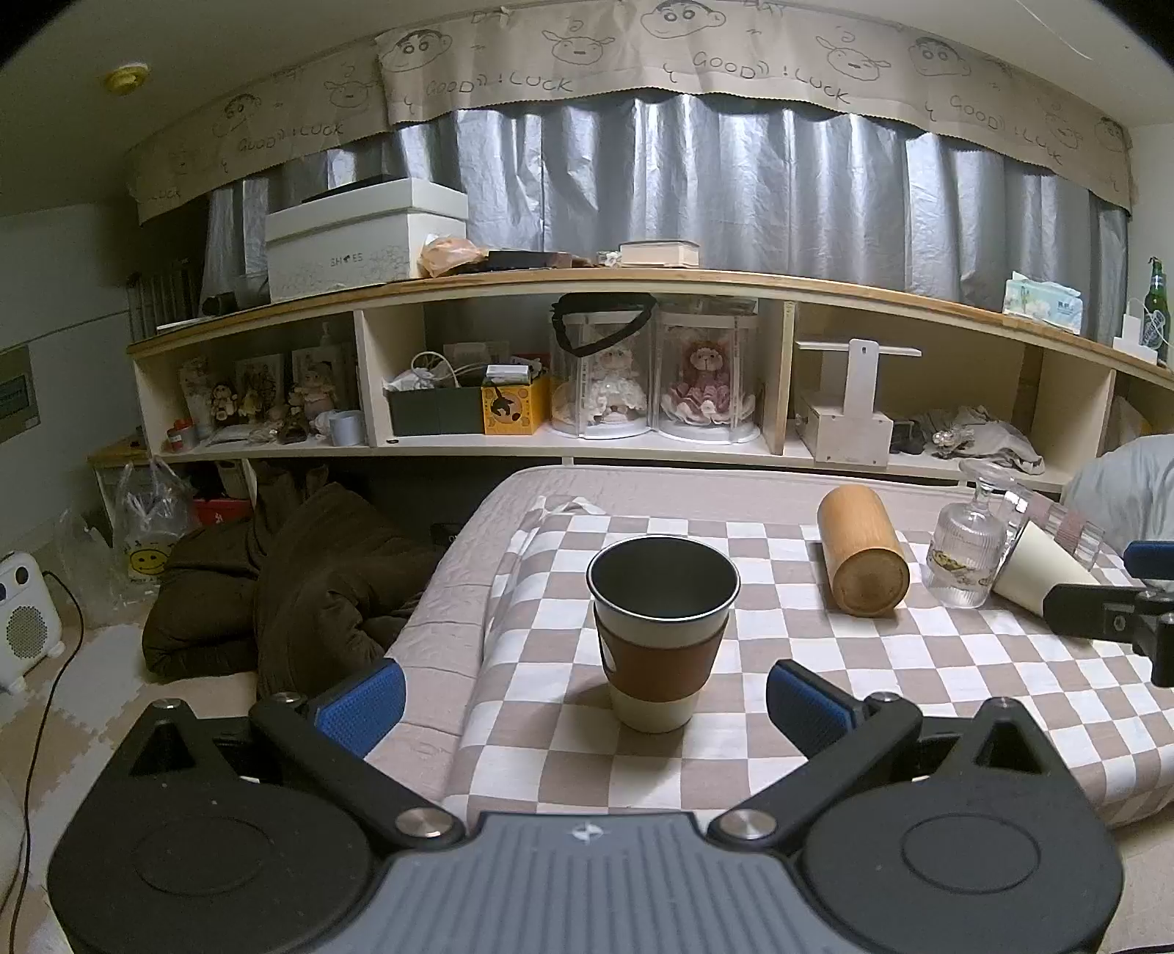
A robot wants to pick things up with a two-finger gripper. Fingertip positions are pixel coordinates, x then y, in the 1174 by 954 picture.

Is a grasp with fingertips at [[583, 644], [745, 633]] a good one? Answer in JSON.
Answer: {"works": true}

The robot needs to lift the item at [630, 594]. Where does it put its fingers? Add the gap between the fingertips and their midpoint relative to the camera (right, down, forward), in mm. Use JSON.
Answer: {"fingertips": [[583, 634], [740, 619]], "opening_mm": 90, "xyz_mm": [42, 52, 300]}

